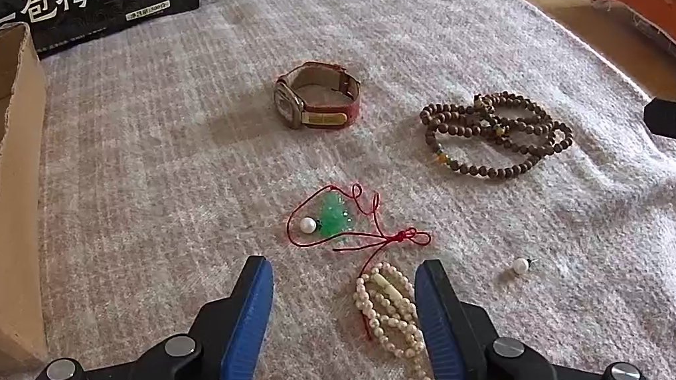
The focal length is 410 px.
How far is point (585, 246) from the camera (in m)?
0.22
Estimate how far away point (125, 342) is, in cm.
16.3
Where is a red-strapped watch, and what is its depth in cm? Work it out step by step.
Pixel: (332, 80)
Edges: (273, 94), (359, 94)
Apparent size = 359 - 273 = 86 px
Actual size ≈ 6.2 cm
Distance = focal length · actual size / apparent size = 410 · 6.2 / 86 = 29.6 cm
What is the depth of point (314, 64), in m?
0.29
